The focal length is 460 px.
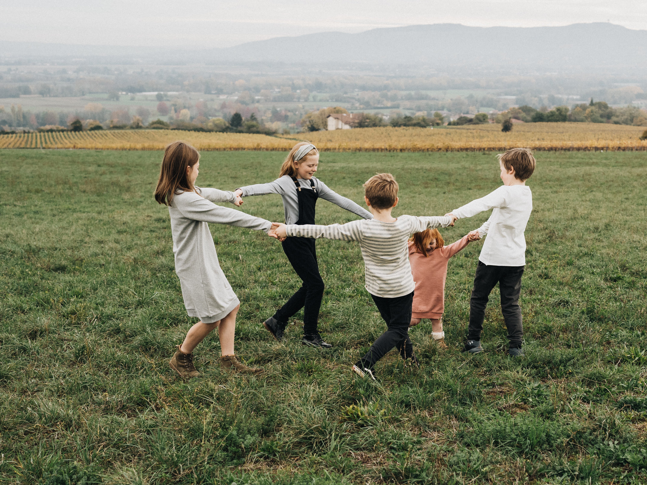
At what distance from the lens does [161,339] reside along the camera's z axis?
199 inches

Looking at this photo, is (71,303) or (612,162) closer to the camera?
(71,303)

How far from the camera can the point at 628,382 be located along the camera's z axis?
3.88 m

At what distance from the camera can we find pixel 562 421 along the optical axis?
3.35 metres

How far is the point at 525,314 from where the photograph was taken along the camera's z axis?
18.6ft

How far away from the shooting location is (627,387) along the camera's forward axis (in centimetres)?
384

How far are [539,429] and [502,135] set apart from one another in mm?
61814

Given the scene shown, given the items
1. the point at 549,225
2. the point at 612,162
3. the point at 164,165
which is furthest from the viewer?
the point at 612,162

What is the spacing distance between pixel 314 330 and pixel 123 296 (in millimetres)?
3080

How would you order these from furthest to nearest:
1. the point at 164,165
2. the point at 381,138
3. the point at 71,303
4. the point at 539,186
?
the point at 381,138 → the point at 539,186 → the point at 71,303 → the point at 164,165

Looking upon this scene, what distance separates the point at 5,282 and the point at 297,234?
5665 millimetres

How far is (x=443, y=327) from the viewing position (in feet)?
17.8

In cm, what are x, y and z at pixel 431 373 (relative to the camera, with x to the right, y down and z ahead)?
(101, 122, 421)

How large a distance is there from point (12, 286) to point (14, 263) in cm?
152

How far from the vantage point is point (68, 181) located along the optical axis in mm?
21346

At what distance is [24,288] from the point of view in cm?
689

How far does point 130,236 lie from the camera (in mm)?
10644

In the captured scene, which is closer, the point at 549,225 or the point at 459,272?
the point at 459,272

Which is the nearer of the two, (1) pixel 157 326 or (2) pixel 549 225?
(1) pixel 157 326

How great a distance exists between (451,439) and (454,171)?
24.2m

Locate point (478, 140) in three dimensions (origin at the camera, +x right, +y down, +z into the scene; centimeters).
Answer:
(1842, -1216, 5360)

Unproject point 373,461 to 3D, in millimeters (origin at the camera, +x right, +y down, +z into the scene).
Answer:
(345, 1497, 3102)

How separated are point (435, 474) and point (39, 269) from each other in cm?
748
